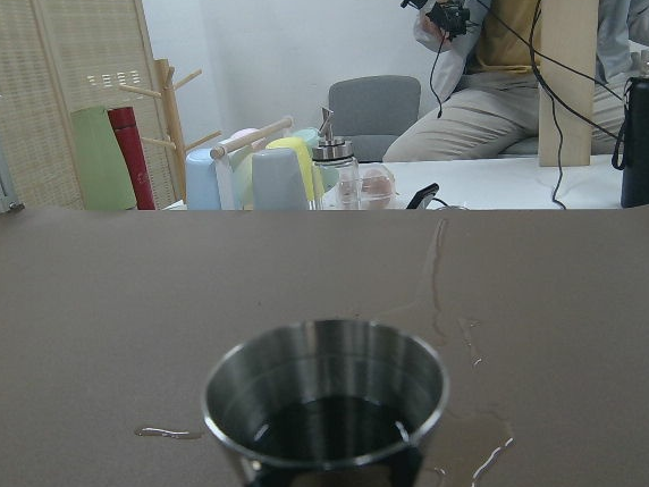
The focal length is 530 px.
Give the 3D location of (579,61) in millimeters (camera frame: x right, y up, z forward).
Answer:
(472, 337, 982)

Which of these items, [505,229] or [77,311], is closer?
[77,311]

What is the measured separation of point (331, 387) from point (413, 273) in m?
0.304

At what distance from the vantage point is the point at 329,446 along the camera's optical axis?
11.8cm

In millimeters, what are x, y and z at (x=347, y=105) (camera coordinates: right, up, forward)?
(103, 614, 2336)

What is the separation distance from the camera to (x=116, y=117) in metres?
0.796

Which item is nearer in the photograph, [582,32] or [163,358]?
[163,358]

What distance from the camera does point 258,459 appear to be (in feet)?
0.278

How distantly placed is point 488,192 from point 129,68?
1308 mm

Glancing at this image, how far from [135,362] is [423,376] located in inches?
10.84

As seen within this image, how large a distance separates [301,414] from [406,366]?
0.028m

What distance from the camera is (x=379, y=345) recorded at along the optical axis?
0.115m

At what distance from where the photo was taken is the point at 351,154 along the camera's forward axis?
643 mm

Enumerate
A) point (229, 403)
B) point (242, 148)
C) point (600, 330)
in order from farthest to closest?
point (242, 148), point (600, 330), point (229, 403)

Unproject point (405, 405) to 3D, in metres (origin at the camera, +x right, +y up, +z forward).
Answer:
(0.017, -0.033, 0.108)

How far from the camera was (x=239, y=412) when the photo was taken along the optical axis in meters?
0.111

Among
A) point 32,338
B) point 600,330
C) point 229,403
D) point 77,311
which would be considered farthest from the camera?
point 77,311

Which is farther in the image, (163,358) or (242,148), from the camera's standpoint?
(242,148)

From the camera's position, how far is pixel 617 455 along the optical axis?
22.4 centimetres

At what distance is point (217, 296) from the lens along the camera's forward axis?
414 millimetres

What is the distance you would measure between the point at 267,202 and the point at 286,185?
0.106 ft

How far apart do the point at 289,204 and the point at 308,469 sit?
0.585 meters

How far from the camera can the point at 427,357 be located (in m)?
0.104
